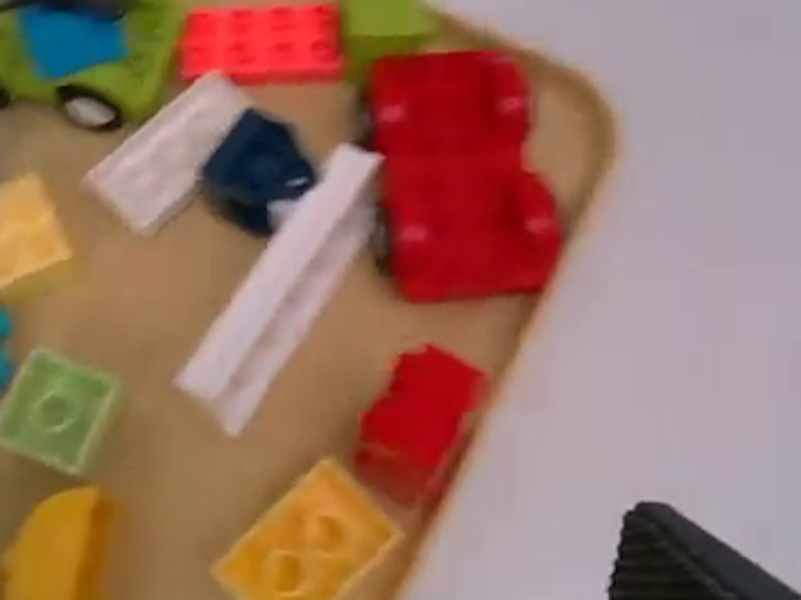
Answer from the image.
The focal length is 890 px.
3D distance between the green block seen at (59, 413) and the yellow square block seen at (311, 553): 9.2 centimeters.
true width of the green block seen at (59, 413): 3.6 centimeters.
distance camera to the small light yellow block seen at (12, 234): 31.4 centimeters.
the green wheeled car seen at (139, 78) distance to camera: 33.6 centimeters.
